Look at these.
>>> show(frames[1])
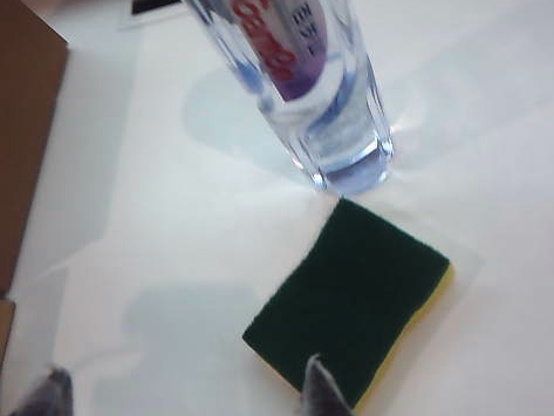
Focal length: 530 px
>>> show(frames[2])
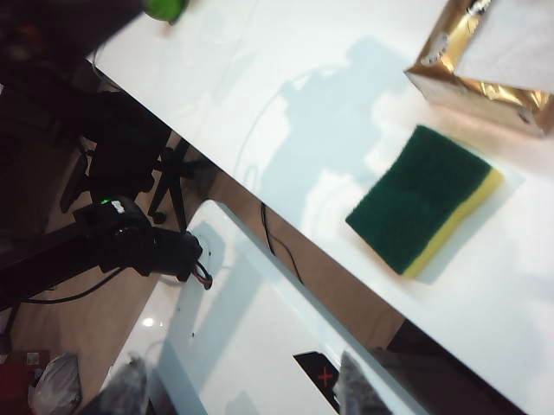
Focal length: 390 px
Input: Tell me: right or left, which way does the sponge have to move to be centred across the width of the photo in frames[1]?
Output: left
